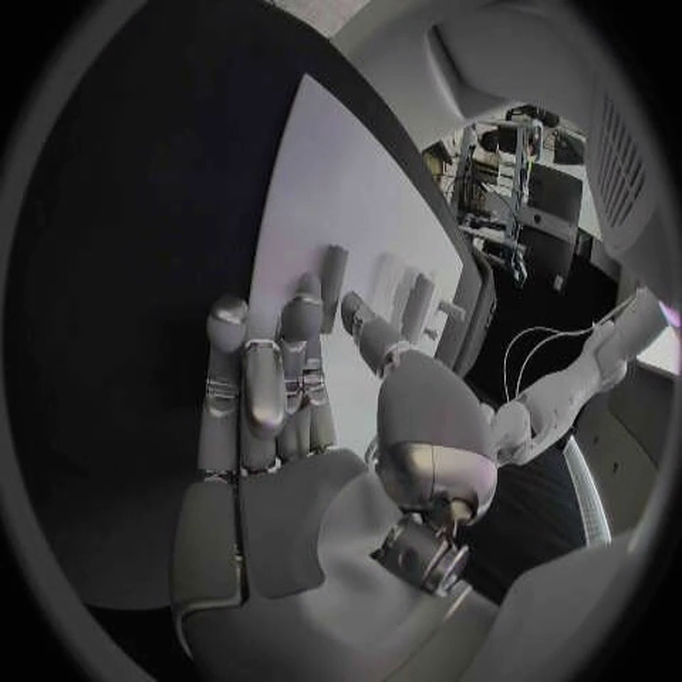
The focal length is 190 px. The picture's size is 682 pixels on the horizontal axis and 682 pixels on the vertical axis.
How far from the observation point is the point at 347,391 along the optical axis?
0.190 m

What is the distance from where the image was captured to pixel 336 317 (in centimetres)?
14.8

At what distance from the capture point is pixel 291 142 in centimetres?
8.2

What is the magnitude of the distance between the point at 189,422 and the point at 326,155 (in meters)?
0.167

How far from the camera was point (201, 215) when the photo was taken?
0.243ft

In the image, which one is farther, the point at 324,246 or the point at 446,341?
the point at 446,341

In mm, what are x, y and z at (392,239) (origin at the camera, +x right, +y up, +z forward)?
(52, 73, 159)

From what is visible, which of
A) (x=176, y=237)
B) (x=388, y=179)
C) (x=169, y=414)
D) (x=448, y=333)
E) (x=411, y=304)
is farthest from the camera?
(x=448, y=333)

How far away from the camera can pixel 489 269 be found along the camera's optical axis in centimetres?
75.2

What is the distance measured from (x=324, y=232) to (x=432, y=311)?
21.8 cm

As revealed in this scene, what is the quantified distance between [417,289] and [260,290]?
14.4 cm

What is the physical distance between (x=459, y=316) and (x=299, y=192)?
0.254 m

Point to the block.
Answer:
(333, 270)

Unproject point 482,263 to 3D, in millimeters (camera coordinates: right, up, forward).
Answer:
(750, 313, 776)

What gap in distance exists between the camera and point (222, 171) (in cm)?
7.2

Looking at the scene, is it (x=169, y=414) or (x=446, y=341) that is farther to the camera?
(x=446, y=341)

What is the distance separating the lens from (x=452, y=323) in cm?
41.7

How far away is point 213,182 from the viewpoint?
0.235ft
